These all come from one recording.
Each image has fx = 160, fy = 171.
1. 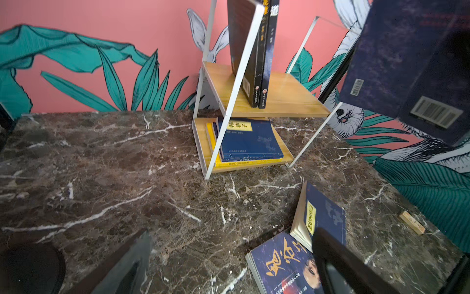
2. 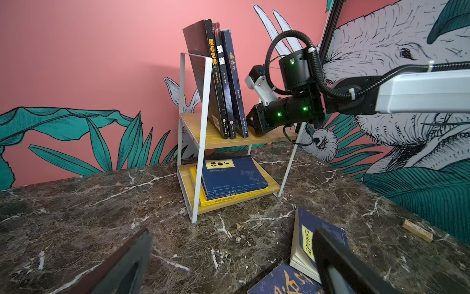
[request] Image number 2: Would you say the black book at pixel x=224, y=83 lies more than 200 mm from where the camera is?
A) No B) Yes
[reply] B) Yes
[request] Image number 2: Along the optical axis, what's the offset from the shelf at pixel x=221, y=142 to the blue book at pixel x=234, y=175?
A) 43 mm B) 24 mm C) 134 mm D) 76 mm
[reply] C) 134 mm
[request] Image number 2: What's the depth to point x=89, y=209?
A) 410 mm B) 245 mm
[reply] A) 410 mm
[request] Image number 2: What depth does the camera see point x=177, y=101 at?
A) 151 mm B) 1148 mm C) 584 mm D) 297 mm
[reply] C) 584 mm
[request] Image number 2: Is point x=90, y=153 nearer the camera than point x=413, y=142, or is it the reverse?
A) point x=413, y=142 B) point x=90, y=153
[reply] B) point x=90, y=153
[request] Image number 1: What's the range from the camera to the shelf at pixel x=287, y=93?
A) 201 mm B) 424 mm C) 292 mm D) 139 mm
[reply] B) 424 mm
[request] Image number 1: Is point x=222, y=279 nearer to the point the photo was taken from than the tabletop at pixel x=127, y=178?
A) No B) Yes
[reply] B) Yes
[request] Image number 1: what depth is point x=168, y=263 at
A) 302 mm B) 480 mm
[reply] A) 302 mm
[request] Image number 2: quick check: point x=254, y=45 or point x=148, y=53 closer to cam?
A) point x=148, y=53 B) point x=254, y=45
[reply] A) point x=148, y=53
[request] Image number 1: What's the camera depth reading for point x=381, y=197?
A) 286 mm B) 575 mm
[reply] B) 575 mm
